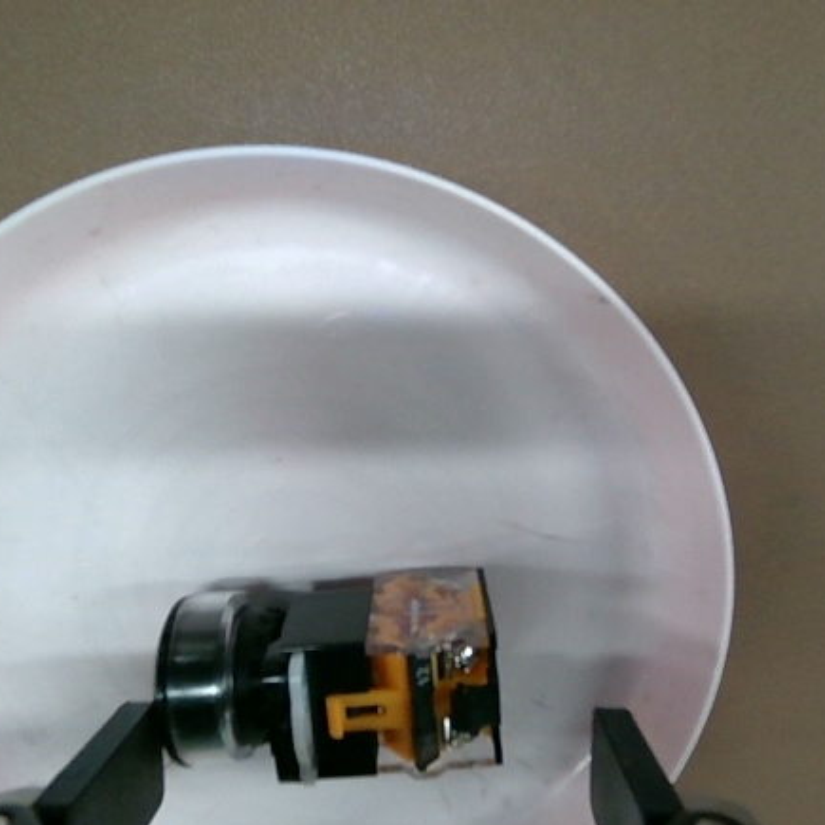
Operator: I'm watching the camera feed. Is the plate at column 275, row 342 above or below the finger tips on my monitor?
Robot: In the picture, the plate at column 275, row 342 is above the finger tips.
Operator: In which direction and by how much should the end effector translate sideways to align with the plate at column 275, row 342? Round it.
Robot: From here, 2 cm left.
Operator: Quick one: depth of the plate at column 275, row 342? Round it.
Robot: 16 cm or so.
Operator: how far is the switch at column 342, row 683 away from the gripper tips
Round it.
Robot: Looks like 3 cm.
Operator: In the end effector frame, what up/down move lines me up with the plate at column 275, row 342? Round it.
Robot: Should be 8 cm up.
